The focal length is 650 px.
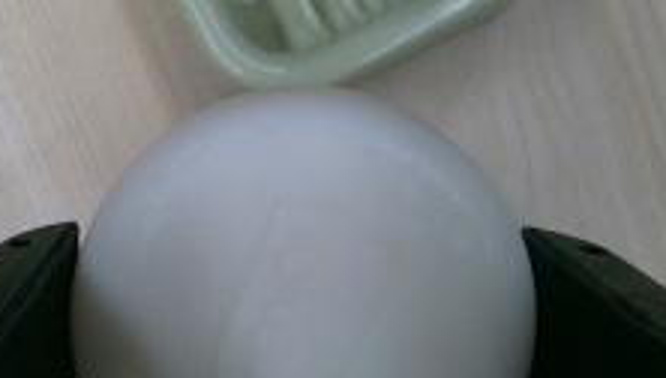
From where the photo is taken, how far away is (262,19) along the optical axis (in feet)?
0.485

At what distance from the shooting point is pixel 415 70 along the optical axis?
0.169 meters

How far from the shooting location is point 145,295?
0.072 m

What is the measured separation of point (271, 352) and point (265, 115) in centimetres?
2.7

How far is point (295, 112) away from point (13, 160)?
11.0 cm

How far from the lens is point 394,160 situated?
0.074 meters

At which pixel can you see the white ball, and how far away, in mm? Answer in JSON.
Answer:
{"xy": [304, 313], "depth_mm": 72}

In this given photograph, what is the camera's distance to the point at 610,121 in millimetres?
176

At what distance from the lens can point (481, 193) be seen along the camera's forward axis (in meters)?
0.078

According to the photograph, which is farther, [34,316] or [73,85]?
[73,85]

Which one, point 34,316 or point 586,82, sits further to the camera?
point 586,82

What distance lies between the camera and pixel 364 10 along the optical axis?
0.152 meters

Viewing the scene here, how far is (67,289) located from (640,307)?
0.066m

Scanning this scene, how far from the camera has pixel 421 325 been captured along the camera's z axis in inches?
2.91

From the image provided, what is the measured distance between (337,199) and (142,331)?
1.05 inches

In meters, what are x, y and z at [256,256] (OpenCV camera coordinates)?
(-0.008, 0.007, 0.071)

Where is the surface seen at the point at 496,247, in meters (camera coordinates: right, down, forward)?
(0.018, 0.007, 0.077)

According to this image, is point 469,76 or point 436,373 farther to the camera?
point 469,76
